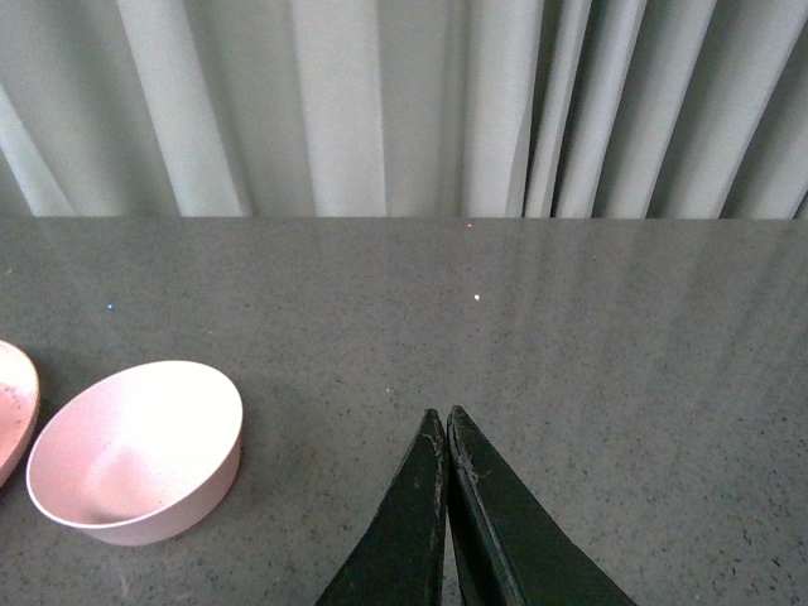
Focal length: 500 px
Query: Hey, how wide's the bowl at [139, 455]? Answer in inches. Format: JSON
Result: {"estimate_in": 4.7}
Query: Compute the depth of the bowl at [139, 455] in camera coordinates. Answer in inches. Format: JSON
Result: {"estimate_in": 13.2}
